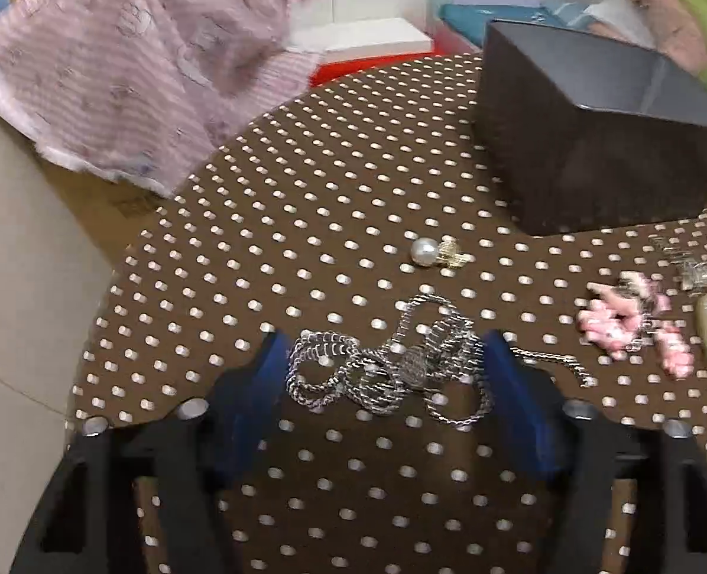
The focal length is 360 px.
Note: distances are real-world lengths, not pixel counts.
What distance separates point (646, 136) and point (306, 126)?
0.179 metres

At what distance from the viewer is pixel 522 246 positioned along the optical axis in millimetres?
146

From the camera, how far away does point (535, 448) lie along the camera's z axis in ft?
0.212

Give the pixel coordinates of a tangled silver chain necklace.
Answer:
(391, 363)

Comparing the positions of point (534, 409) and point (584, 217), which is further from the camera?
point (584, 217)

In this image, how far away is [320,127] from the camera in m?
0.198

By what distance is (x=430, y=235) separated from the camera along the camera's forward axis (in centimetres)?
15.1

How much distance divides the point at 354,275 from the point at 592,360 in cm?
9.9

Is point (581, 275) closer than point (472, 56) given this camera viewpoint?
Yes

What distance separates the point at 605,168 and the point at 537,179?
0.030 m

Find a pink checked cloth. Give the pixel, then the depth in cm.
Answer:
(142, 55), 44.5 cm

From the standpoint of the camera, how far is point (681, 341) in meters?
0.107

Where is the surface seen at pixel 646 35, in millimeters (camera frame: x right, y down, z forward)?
(1002, -841, 704)

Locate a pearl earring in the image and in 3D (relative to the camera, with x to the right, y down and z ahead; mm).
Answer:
(435, 253), at (32, -13, 138)

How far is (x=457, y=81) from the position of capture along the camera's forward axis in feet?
0.727

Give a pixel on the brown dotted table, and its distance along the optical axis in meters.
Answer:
[326, 486], 0.102 meters

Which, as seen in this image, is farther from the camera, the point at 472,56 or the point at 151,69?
the point at 151,69

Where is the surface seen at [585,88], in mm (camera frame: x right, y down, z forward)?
(144, -121, 167)

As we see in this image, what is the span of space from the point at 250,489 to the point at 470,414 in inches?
3.02

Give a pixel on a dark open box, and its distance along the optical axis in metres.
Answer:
(598, 132), 0.096 metres

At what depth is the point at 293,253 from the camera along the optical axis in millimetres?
151

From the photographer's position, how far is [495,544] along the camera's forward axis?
0.086 m
